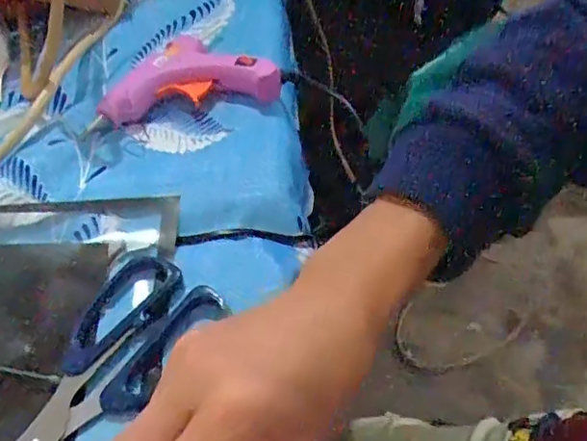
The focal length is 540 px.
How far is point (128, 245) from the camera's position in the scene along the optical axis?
0.32m

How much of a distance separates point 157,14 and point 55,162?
0.20 meters

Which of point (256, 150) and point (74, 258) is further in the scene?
point (256, 150)

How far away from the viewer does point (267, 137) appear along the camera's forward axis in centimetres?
38.2

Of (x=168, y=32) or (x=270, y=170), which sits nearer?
(x=270, y=170)

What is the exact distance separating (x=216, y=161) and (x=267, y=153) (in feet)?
0.11

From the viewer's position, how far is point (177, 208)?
13.18 inches

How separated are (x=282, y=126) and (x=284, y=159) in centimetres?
3.3

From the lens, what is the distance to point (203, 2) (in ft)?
1.66

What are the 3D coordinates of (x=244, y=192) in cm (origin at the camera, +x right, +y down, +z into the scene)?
(-3.1, -1.8, 34.3)

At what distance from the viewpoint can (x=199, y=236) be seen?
0.33 m

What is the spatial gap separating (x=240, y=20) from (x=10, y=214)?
25.1 cm

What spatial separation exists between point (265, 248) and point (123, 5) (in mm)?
306

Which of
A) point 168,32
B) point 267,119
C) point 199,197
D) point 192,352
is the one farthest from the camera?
point 168,32

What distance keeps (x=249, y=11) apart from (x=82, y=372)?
0.34 m

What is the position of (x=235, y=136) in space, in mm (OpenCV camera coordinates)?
(-41, -59, 379)

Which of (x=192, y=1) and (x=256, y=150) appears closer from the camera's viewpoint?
(x=256, y=150)

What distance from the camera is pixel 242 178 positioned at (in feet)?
1.16

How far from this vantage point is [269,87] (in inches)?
15.45

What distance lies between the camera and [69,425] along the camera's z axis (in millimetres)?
254

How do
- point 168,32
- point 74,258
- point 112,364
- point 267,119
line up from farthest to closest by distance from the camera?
point 168,32 → point 267,119 → point 74,258 → point 112,364

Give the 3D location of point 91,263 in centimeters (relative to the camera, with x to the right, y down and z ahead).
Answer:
(-11.4, 2.4, 30.9)

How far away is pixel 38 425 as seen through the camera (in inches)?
10.05
